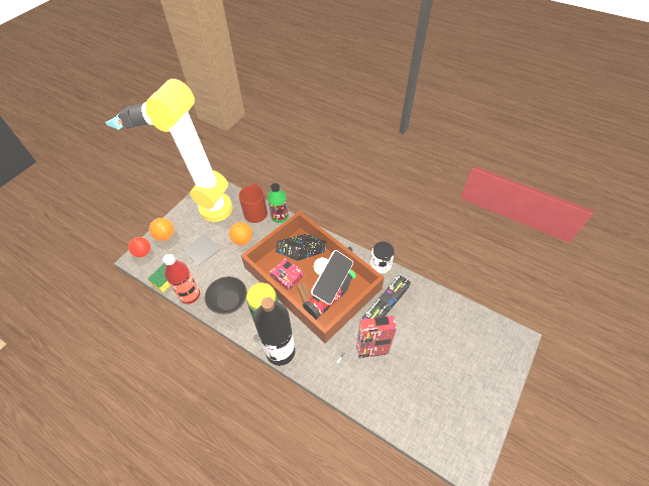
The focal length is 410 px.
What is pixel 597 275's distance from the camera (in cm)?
238.3

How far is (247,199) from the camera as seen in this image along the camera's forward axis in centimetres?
150.1

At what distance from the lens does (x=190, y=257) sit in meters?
1.408

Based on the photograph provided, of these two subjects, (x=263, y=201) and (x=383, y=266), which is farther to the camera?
(x=263, y=201)

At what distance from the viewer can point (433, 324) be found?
1.259 metres

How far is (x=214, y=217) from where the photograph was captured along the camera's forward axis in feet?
4.826

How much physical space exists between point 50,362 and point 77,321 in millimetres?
241

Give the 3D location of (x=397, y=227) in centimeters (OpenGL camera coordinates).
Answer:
(45.5, 9.7, -259.9)

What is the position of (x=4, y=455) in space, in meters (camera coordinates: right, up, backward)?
(-1.475, -0.980, -1.856)

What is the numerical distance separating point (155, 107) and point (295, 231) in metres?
0.593

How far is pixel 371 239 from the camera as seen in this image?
2.546 meters

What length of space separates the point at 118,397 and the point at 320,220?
148.6cm

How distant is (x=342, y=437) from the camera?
6.223 ft

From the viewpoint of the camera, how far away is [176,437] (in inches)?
74.75

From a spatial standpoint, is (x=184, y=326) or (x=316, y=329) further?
(x=184, y=326)

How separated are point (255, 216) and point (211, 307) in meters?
0.367

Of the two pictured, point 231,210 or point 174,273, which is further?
point 231,210
